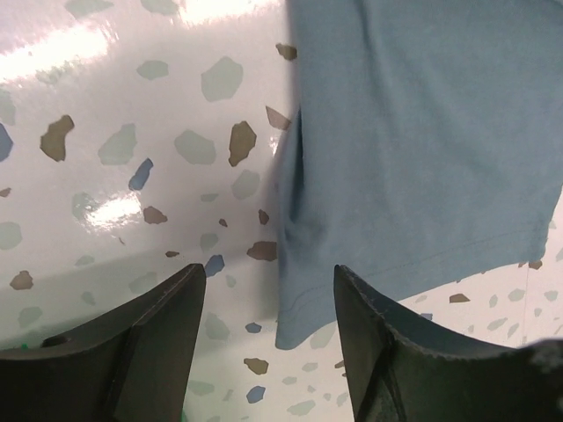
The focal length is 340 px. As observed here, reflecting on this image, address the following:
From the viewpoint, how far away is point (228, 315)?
192 mm

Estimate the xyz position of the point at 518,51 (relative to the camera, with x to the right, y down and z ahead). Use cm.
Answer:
(11.6, -8.2, 17.0)

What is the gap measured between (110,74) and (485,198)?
20.5 cm

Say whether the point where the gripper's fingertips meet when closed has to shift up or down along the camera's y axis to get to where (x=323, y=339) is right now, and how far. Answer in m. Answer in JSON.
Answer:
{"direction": "down", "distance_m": 0.056}

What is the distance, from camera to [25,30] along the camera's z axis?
0.393ft

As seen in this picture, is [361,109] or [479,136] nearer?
[361,109]

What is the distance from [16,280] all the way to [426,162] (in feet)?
0.68

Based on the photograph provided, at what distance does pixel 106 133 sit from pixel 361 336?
0.12 metres

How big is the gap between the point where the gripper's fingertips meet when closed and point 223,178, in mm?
47

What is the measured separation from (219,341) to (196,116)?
0.13 m

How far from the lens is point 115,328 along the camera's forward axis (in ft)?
0.26

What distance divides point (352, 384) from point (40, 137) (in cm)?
14.8

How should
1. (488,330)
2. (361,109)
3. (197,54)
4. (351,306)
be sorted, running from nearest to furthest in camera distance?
1. (351,306)
2. (197,54)
3. (361,109)
4. (488,330)

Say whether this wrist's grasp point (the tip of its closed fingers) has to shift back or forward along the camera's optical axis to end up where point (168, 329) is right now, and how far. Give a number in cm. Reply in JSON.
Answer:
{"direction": "back", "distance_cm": 4.8}

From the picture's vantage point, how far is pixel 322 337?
0.711 feet

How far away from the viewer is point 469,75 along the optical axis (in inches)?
6.64

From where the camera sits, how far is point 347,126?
0.537ft

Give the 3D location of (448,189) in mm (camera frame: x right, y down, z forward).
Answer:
(92, -14, 194)

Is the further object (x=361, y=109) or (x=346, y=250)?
(x=346, y=250)

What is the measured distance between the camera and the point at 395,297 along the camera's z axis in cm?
21.8

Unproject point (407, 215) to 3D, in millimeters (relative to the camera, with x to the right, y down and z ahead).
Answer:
(68, 1, 194)

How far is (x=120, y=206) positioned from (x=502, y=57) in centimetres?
19.8

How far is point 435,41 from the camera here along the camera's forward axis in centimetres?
15.8

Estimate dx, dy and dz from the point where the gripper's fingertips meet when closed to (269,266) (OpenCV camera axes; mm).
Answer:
(-1, 4, 37)

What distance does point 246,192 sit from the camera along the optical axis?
0.17 metres

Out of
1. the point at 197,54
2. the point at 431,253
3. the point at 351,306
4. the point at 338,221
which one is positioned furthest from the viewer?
the point at 431,253

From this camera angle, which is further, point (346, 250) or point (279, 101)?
point (346, 250)
